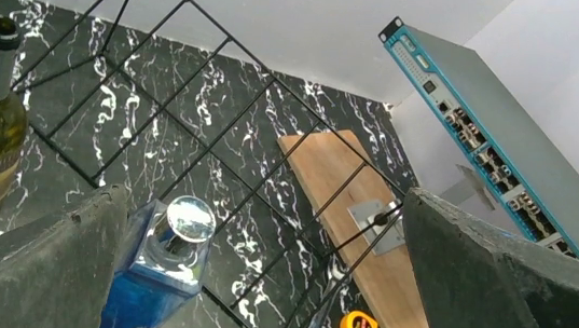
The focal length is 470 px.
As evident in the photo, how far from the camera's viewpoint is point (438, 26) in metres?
1.035

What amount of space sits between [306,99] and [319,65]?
3.42 inches

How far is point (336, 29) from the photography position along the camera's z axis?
97.3 cm

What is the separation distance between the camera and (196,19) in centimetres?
86.5

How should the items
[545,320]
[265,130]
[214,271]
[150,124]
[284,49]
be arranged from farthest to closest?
[284,49] > [265,130] > [150,124] > [214,271] > [545,320]

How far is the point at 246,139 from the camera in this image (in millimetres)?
843

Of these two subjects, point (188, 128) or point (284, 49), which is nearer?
point (188, 128)

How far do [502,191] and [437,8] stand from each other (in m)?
0.535

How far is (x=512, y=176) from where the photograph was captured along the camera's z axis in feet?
1.946

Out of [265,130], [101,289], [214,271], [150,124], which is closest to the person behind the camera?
[101,289]

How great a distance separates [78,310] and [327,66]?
987 millimetres

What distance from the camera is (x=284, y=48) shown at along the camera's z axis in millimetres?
979

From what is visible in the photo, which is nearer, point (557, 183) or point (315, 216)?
point (557, 183)

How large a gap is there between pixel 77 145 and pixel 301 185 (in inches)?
15.36

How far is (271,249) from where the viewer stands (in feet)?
2.396

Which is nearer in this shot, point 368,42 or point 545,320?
point 545,320

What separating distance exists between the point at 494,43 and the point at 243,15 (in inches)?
21.87

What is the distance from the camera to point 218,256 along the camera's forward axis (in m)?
0.669

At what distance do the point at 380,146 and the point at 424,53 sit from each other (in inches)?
17.55

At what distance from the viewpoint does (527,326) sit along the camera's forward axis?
81 millimetres

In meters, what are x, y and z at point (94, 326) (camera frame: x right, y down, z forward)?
(-0.053, 0.044, 0.127)

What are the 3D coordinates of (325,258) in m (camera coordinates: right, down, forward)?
(0.058, 0.155, 0.784)

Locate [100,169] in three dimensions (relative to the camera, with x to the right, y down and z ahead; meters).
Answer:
(-0.257, 0.008, 0.624)
